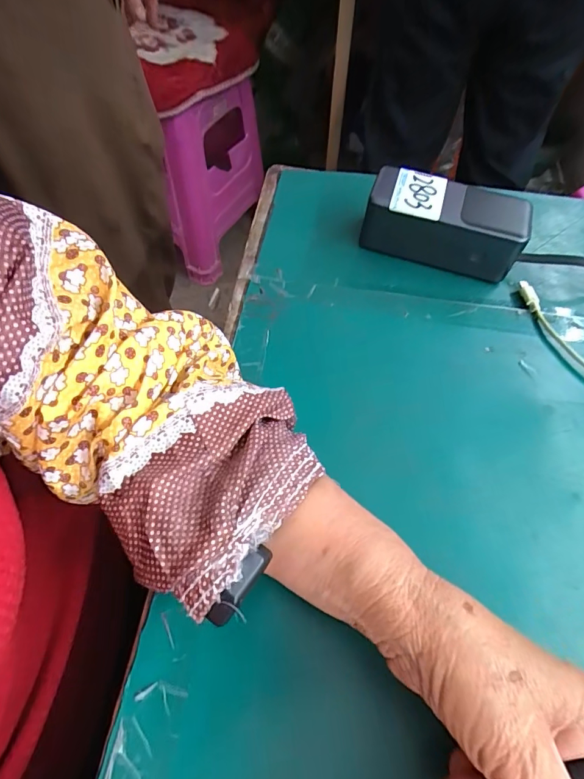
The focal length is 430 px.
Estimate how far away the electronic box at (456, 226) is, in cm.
36.3
